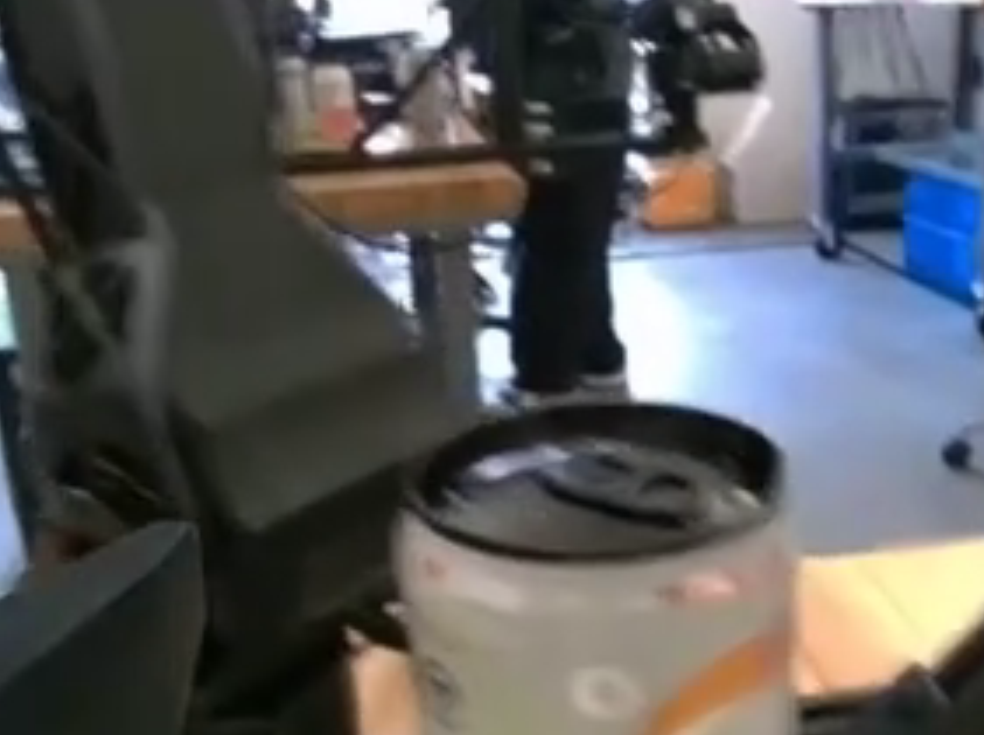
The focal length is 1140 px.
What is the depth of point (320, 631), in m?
0.245
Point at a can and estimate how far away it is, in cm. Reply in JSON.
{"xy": [597, 558], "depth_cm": 14.5}
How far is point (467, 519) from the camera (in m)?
0.157
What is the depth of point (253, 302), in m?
0.226
